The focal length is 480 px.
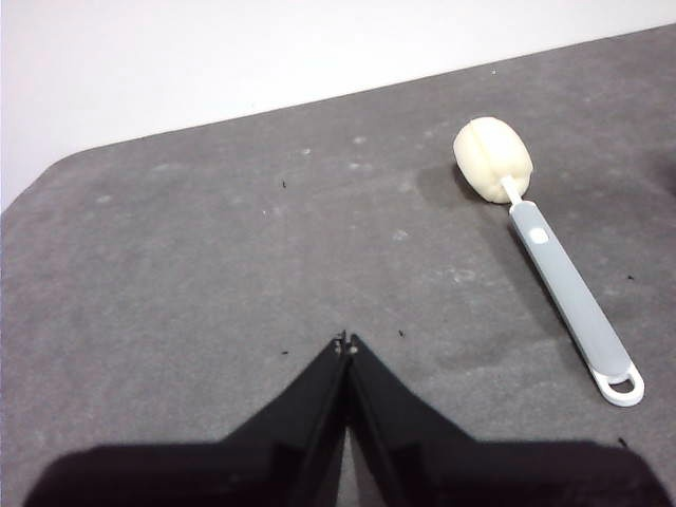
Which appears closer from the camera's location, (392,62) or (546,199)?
(546,199)

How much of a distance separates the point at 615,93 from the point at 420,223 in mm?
323

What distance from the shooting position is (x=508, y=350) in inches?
10.50

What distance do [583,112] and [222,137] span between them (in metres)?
0.445

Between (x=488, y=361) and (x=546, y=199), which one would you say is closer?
(x=488, y=361)

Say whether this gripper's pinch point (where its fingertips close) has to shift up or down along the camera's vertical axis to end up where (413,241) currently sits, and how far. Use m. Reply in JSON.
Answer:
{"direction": "up", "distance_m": 0.037}

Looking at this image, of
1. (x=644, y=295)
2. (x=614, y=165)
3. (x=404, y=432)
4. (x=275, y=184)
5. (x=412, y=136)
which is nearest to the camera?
(x=404, y=432)

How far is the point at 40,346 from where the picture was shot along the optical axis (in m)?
0.340

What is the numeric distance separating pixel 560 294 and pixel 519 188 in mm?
124

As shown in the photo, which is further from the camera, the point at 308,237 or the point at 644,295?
the point at 308,237

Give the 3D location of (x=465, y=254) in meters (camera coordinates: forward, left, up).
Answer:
(0.345, -0.086, 0.000)

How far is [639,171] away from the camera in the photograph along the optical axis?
39.7 cm

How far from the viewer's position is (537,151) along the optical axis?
45.7cm

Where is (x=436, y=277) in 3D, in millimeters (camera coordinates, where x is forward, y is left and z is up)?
(329, -62, -16)

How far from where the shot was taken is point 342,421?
0.117 meters

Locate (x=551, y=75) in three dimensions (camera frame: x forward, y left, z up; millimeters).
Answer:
(622, -265, 231)

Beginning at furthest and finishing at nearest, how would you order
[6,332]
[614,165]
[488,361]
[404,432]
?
[614,165] → [6,332] → [488,361] → [404,432]

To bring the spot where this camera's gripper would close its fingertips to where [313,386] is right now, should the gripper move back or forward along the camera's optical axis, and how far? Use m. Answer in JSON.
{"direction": "back", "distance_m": 0.034}

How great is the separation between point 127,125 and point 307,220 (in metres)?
0.428

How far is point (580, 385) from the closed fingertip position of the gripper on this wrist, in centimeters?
16.5

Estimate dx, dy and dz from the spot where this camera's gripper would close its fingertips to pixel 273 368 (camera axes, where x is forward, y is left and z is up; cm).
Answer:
(15.3, 4.3, -4.1)

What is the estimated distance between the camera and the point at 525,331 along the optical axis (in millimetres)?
276

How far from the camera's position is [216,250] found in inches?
16.04

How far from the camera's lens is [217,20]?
648mm

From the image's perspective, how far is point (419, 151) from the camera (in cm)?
50.2

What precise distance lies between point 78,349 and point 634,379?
33.7 cm

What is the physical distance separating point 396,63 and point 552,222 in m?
0.438
